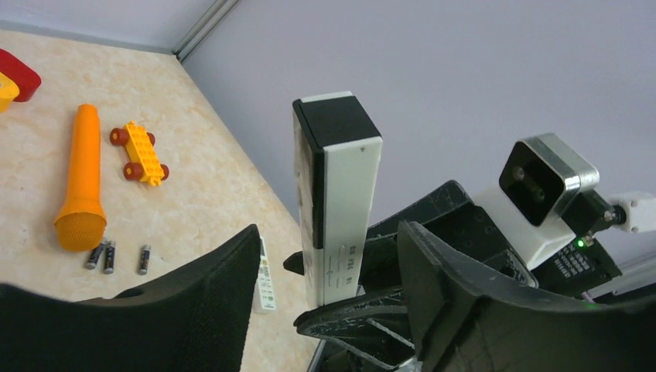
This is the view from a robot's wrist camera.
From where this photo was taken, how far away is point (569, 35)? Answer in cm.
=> 64.6
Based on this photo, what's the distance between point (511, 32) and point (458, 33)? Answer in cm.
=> 10.3
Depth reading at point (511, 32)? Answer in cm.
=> 67.1
